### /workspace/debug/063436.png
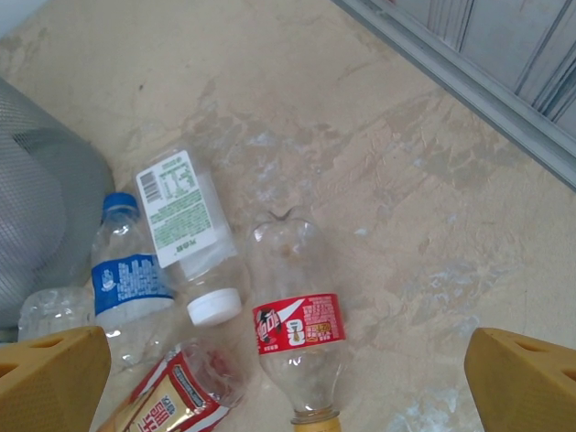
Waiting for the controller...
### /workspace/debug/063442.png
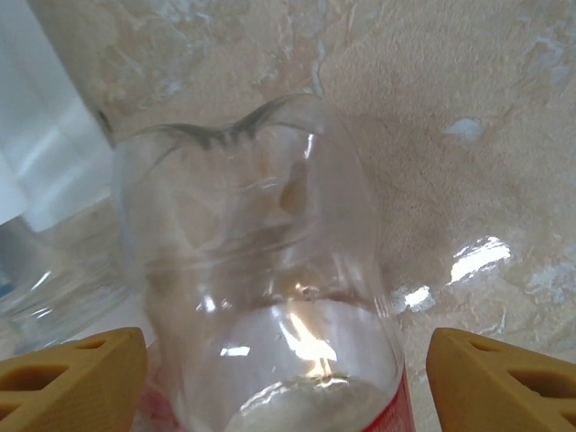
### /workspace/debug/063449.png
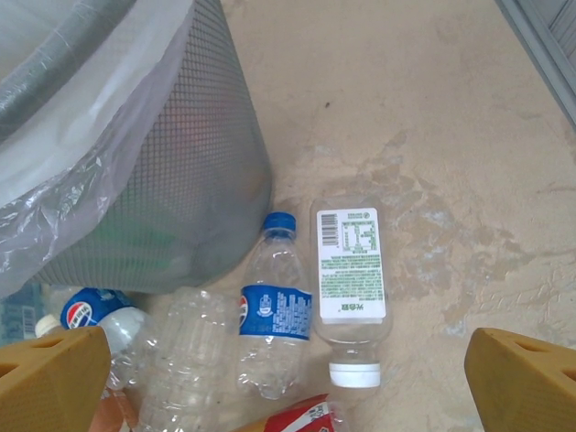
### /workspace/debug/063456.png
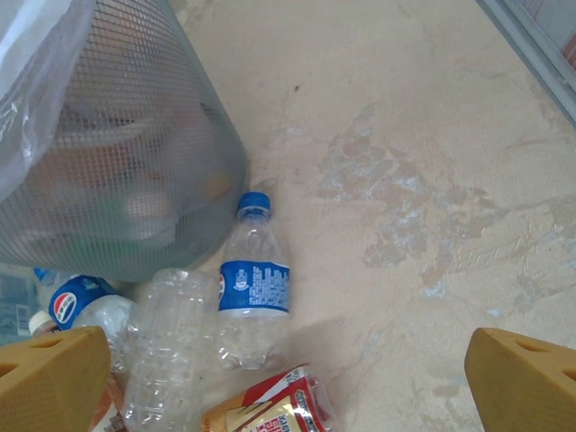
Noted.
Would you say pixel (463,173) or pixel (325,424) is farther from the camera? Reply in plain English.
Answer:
Pixel (463,173) is more distant.
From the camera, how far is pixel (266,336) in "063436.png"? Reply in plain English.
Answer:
Close to 235 mm.
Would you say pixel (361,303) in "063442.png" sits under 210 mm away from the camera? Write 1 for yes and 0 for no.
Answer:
1
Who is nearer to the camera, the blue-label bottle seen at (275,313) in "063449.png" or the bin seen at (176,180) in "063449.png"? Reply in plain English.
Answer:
Should be the bin.
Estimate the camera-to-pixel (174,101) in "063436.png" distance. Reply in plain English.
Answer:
About 389 mm.
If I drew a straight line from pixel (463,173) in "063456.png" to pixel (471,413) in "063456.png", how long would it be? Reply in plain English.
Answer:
About 202 mm apart.
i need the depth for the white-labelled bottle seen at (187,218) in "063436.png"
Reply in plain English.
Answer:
293 mm or so.
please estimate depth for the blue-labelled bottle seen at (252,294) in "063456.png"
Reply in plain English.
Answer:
Looks like 297 mm.
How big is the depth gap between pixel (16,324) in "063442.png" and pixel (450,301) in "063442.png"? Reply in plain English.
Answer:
That's about 22 mm.
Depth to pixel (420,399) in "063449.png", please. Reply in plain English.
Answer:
300 mm or so.
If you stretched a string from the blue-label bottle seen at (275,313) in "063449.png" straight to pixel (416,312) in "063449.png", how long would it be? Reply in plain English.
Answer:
It comes to 128 mm.
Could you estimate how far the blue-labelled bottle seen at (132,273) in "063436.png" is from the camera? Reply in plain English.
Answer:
Its depth is about 291 mm.
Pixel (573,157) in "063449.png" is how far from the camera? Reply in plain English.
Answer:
Roughly 342 mm from the viewpoint.
